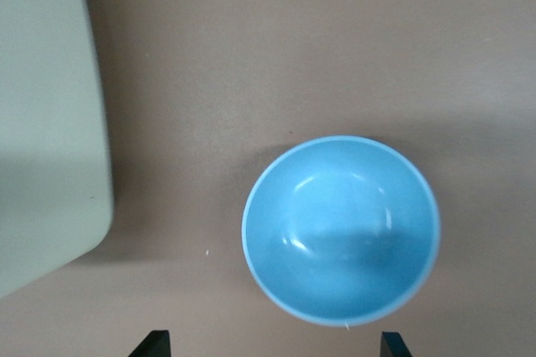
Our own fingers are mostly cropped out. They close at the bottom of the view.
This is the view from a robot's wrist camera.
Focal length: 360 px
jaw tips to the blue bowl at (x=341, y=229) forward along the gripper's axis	12 cm.
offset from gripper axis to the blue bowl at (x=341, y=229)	Right by 4 cm and up by 4 cm.
